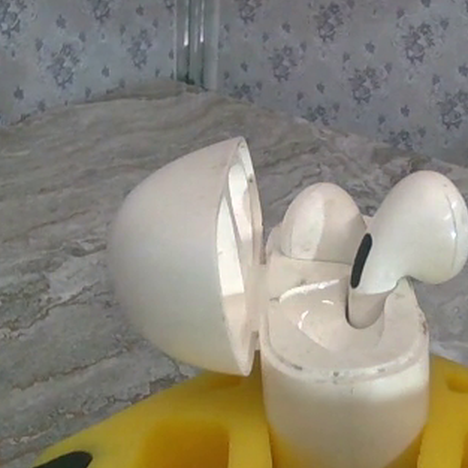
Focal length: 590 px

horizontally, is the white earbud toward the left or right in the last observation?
right
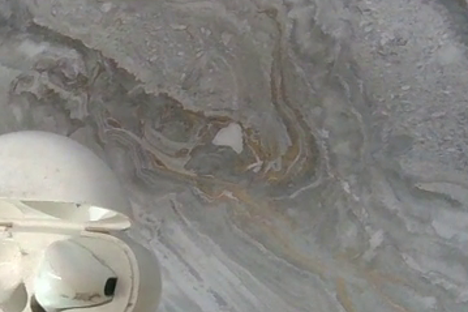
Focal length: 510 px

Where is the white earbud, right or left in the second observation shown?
left
